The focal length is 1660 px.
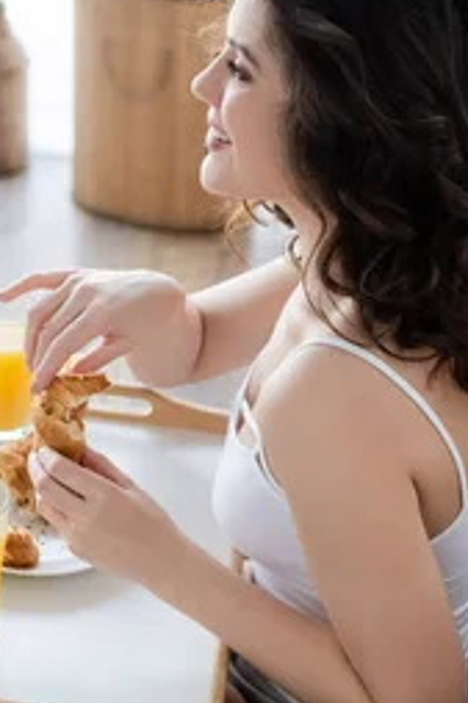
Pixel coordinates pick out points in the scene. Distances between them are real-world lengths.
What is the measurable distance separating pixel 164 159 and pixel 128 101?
13 cm

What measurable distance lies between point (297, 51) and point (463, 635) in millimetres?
536

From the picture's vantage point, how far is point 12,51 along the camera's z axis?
344 cm

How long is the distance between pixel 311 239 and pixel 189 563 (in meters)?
0.30

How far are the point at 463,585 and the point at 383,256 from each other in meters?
0.31

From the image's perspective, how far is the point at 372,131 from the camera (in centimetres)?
129

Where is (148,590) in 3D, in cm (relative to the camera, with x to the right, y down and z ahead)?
(-7, 20, 141)

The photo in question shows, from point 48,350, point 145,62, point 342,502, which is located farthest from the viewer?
point 145,62

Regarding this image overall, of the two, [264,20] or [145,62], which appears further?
[145,62]

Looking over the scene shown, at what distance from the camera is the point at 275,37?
1332mm

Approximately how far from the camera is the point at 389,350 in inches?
51.9

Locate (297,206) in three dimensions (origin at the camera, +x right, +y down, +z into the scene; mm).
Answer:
(54, -123, 1422)

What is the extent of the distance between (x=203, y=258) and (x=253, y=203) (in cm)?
162

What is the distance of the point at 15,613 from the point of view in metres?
1.39

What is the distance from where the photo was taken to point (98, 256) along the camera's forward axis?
10.6 feet

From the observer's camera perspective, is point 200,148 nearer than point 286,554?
No

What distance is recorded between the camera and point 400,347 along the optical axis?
132cm

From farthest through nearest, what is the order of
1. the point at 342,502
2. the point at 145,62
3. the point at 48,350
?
the point at 145,62 → the point at 48,350 → the point at 342,502

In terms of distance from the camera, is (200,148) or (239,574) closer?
(239,574)

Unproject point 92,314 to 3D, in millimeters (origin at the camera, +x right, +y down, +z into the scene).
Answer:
(-136, -36, 1605)

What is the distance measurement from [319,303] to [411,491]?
20cm

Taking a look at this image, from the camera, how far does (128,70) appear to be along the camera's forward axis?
10.6 ft

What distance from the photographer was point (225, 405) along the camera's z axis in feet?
9.12
